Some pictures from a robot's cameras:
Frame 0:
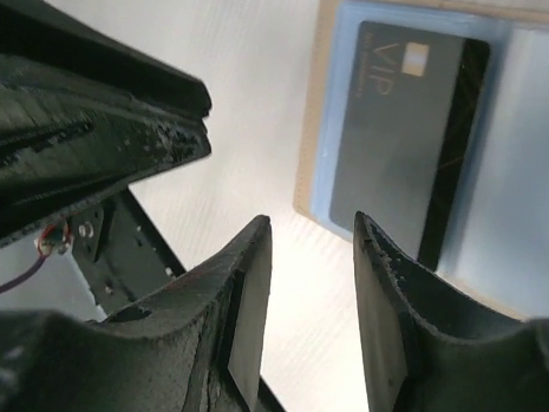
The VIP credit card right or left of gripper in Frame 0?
right

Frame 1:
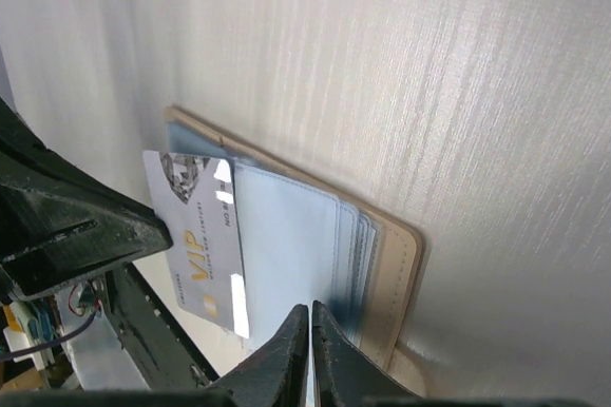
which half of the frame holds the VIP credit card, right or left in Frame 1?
left

